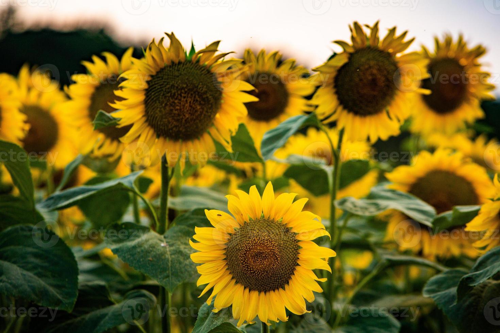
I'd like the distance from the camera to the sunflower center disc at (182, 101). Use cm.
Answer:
The range from the camera to the sunflower center disc at (182, 101) is 86.0cm.
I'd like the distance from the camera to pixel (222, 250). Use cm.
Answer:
The range from the camera to pixel (222, 250) is 74.6cm.
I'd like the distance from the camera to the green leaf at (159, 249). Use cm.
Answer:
The range from the camera to the green leaf at (159, 249) is 79.0cm.
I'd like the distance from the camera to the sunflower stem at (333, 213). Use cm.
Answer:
The range from the camera to the sunflower stem at (333, 213) is 94.6cm.
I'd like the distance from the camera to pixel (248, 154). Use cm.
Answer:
The range from the camera to pixel (248, 154) is 96.5cm.
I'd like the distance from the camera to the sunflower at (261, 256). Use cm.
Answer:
The range from the camera to the sunflower at (261, 256) is 71.9cm.
